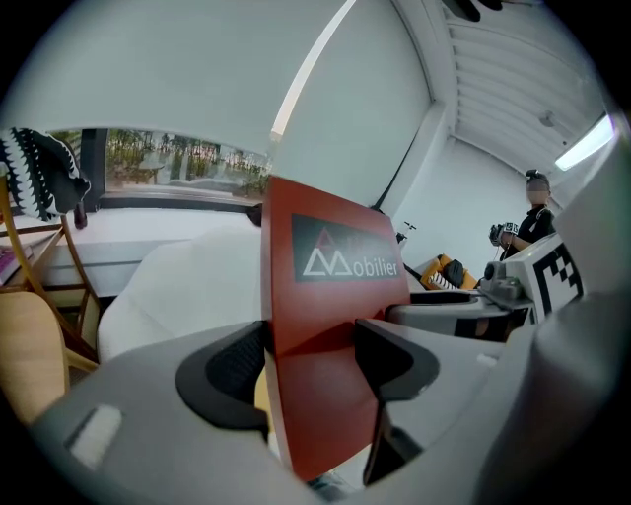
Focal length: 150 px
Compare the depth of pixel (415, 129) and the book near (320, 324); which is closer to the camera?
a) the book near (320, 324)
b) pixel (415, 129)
a)
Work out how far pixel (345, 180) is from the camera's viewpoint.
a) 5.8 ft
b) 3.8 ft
b)
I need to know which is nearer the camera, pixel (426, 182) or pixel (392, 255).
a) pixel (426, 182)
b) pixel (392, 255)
b)
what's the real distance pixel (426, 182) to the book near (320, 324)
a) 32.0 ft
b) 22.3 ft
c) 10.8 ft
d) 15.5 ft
c)
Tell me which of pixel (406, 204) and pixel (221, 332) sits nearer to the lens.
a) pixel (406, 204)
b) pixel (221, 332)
b)
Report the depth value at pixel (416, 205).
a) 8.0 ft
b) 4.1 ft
a)
